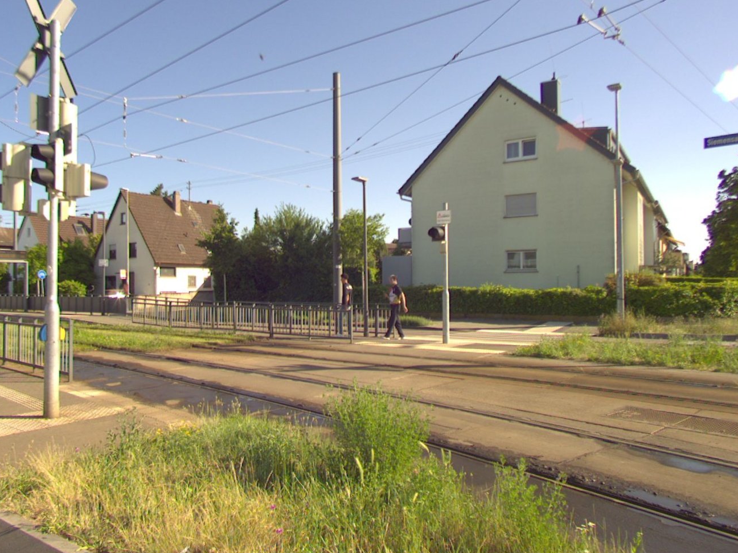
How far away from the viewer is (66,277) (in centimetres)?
4605

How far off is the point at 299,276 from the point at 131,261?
23.9 metres

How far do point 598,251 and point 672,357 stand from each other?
18.5m

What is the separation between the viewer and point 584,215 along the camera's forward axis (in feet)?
93.5

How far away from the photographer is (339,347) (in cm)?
1393

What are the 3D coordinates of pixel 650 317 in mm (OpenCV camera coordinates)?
(10162, 1463, 22306)

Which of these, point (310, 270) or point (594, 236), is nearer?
point (594, 236)

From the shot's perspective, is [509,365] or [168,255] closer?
[509,365]

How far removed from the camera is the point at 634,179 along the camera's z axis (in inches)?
1088

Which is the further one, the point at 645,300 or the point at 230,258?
the point at 230,258

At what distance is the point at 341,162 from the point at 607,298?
12.1 meters

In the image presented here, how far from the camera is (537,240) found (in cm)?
2944

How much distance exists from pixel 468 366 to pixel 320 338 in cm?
557

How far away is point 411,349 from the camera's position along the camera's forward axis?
13.5 metres

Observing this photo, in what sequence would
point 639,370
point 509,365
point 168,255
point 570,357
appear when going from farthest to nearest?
point 168,255, point 570,357, point 509,365, point 639,370

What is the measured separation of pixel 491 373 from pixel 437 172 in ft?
76.7

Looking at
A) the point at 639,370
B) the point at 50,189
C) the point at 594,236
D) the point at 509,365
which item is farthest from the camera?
the point at 594,236

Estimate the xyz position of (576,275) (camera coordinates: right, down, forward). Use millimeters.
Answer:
(9761, -64, 28627)

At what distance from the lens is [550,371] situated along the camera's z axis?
33.1ft

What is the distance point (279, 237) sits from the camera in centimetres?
3260

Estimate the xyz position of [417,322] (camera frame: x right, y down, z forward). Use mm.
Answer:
(1843, 1751, 22666)

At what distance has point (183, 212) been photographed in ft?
174

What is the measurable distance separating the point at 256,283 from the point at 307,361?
23.8 meters
